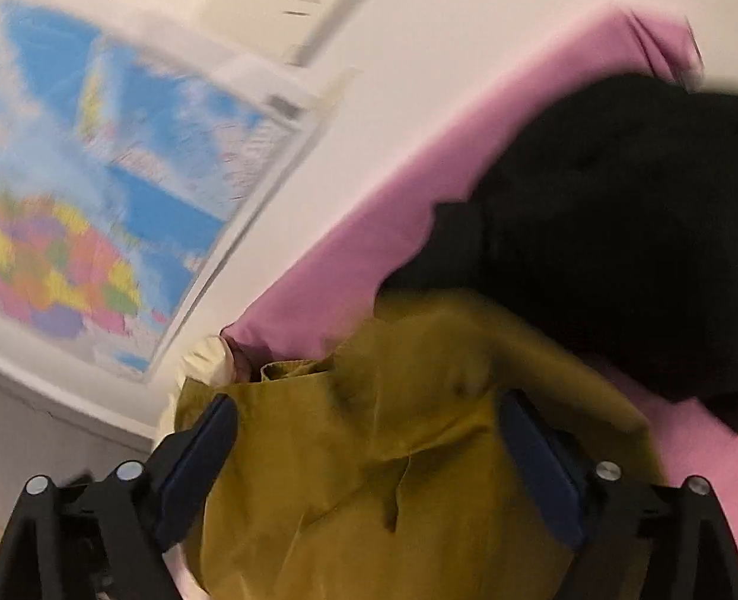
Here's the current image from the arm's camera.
What's the distance to the world map at (68, 186) from the camera position?
28.5cm

I'd like the distance from the camera to the pink sheet at (377, 222).
30.0cm

Which object lies further away from the lens, the point at (71, 440) or the point at (121, 159)?
the point at (71, 440)

Ranking the point at (307, 310) and the point at (230, 47) by distance from the camera, which comes out farther?
the point at (307, 310)

Which is more close to camera, the point at (581, 116) or the point at (643, 140)?
the point at (643, 140)

